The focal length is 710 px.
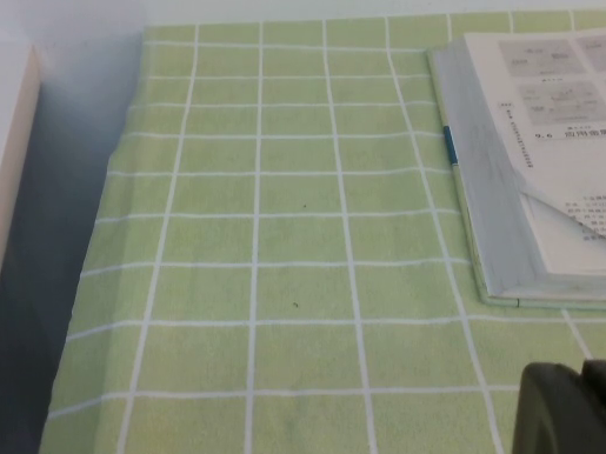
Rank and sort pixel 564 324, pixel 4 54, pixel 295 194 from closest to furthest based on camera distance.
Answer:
pixel 564 324, pixel 295 194, pixel 4 54

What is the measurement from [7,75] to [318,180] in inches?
10.51

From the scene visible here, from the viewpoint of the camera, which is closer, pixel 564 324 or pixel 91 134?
pixel 564 324

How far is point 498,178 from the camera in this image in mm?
399

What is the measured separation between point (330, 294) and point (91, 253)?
0.132 metres

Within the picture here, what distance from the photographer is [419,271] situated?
36.3cm

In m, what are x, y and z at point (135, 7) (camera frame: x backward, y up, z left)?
(-0.556, 0.171, 0.130)

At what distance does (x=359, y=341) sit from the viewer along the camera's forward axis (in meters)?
0.327

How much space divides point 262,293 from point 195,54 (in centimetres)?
26.5

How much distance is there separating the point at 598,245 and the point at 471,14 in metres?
0.303

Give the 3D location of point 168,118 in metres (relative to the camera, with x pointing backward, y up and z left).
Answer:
(-0.480, 0.074, 0.091)

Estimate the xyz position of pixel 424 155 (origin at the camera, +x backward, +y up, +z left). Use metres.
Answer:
(-0.444, 0.044, -0.075)

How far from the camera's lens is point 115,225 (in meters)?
0.396

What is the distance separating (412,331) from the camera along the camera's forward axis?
332 millimetres

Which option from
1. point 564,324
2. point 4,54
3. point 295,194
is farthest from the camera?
point 4,54

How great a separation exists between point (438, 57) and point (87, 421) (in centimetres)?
37.4

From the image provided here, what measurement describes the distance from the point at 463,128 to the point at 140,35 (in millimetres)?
274

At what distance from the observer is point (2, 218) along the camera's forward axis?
1.372 feet

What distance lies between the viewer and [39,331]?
2.419 feet

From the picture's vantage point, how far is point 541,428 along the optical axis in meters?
0.097

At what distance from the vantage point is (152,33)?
563mm

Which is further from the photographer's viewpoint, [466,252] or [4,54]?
[4,54]
